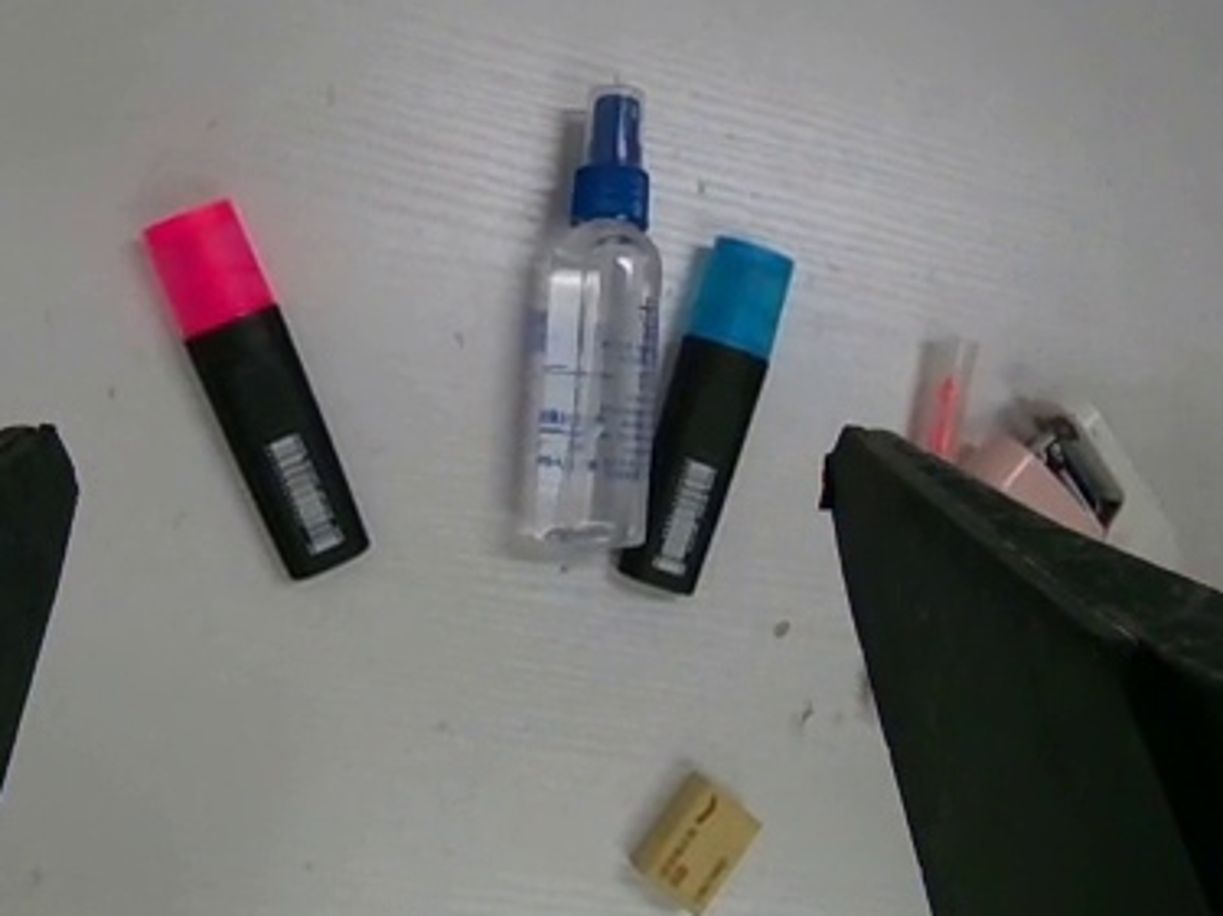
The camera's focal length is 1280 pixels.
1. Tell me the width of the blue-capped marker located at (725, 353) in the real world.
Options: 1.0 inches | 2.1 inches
1.0 inches
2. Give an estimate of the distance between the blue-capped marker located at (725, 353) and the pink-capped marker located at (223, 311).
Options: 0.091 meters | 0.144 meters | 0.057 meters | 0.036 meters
0.144 meters
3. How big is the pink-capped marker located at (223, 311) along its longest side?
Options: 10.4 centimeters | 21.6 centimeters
10.4 centimeters
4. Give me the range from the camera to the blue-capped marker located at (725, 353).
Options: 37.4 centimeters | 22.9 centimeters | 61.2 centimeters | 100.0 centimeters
37.4 centimeters
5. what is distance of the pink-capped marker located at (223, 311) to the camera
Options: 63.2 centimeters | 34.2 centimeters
34.2 centimeters
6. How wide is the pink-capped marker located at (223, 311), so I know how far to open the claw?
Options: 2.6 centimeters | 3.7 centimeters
2.6 centimeters
